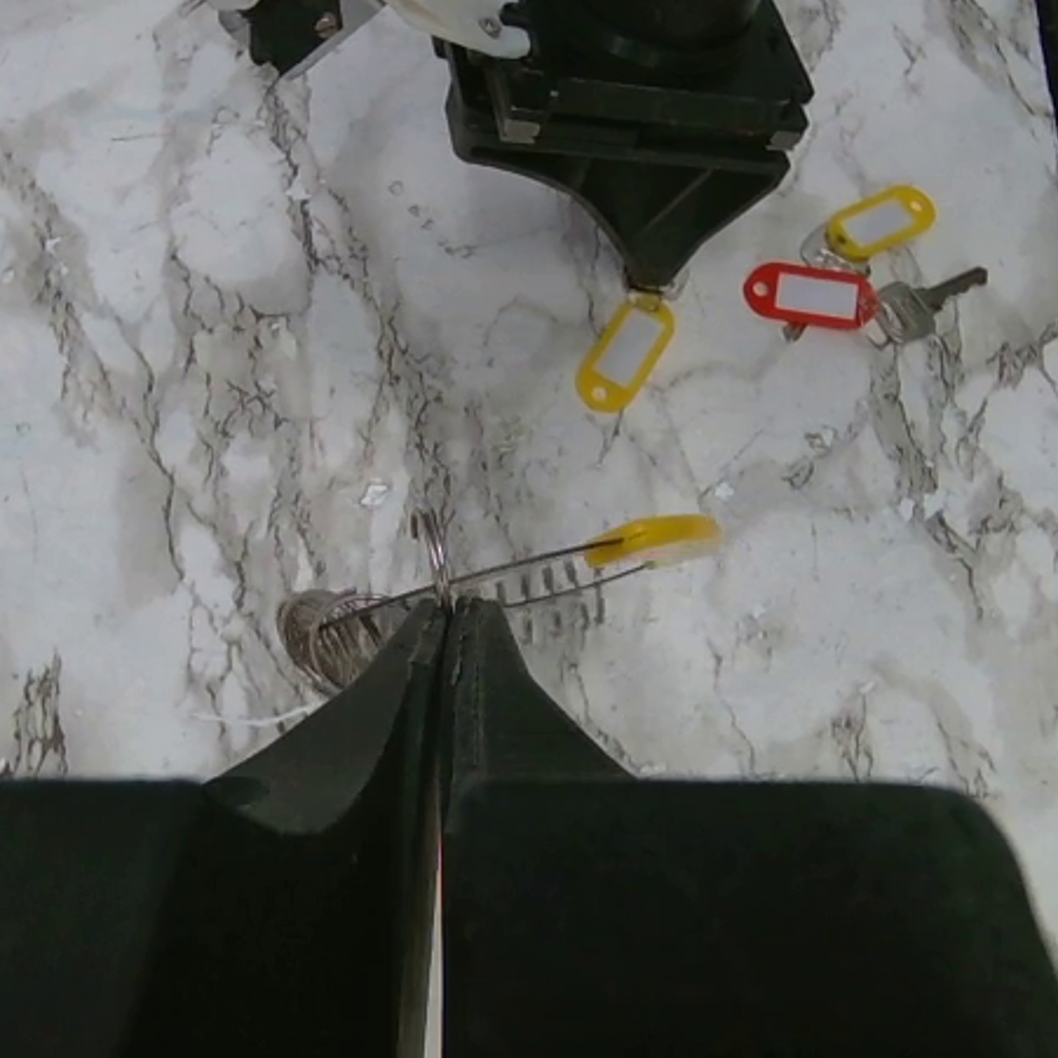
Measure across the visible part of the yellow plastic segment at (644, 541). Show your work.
True size ≈ 4.8 cm
Endpoints: (589, 546), (722, 536)
Size in the image = √((722 − 589)² + (546 − 536)²) = 133 px
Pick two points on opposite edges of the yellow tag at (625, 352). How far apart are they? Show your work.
True size ≈ 2.2 cm
Endpoints: (601, 336), (651, 370)
Size in the image = √((651 − 601)² + (370 − 336)²) = 60 px
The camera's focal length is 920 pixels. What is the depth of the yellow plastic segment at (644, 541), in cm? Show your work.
Depth = focal length × true size / size in the image = 920 × 4.8 / 133 = 33.2 cm
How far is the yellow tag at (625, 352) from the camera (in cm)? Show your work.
Depth = focal length × true size / size in the image = 920 × 2.2 / 60 = 33.7 cm
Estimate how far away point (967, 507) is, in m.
0.333
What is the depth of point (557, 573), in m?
0.315
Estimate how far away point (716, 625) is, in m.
0.315
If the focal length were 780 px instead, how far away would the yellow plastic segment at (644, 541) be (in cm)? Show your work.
Depth = focal length × true size / size in the image = 780 × 4.8 / 133 = 28.2 cm
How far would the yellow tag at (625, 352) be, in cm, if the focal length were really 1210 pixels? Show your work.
Depth = focal length × true size / size in the image = 1210 × 2.2 / 60 = 44.4 cm
